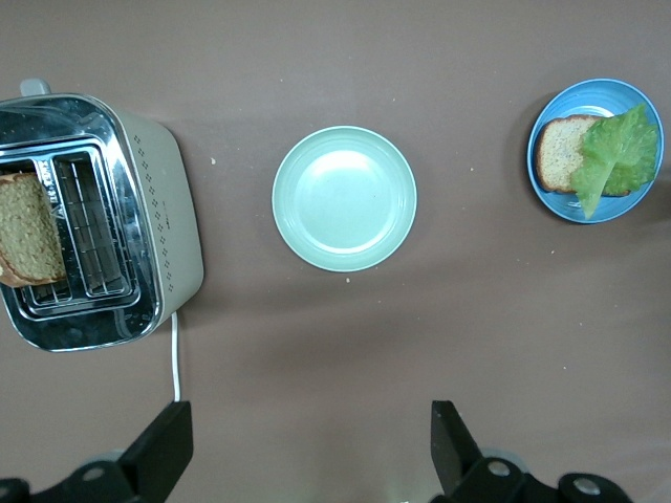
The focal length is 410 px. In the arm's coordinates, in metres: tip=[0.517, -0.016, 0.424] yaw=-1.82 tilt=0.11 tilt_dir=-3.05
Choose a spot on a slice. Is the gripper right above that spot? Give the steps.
Slice: at (31, 257)
Where the gripper would land: (320, 242)
Offset right in the image ≈ -0.268 m
Offset up in the image ≈ 0.025 m (measured in the arm's xy plane; from this camera angle, the point appears below the landing spot)
Image right, in the arm's axes = (cos(yaw), sin(yaw)) = (cos(-1.82), sin(-1.82)) = (-0.247, -0.969)
Image up, in the arm's axes = (-sin(yaw), cos(yaw)) = (0.969, -0.247)
Move = offset right * image right + offset up * image up = -0.268 * (-0.247, -0.969) + 0.025 * (0.969, -0.247) = (0.090, 0.254) m
Target = tip + move = (0.517, -0.016) + (0.090, 0.254) = (0.607, 0.238) m
Distance to move = sqrt(0.090^2 + 0.254^2) = 0.269 m
Lined up (within 0.02 m)? 0.269 >= 0.02, so no
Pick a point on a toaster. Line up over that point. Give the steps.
Toaster: at (108, 167)
Where the gripper would land: (320, 242)
Offset right in the image ≈ -0.196 m
Offset up in the image ≈ 0.106 m
Image right, in the arm's axes = (cos(yaw), sin(yaw)) = (cos(-1.82), sin(-1.82)) = (-0.247, -0.969)
Image up, in the arm's axes = (-sin(yaw), cos(yaw)) = (0.969, -0.247)
Move = offset right * image right + offset up * image up = -0.196 * (-0.247, -0.969) + 0.106 * (0.969, -0.247) = (0.151, 0.164) m
Target = tip + move = (0.517, -0.016) + (0.151, 0.164) = (0.668, 0.148) m
Distance to move = sqrt(0.151^2 + 0.164^2) = 0.223 m
Lined up before the move (within 0.02 m)? 0.223 >= 0.02, so no
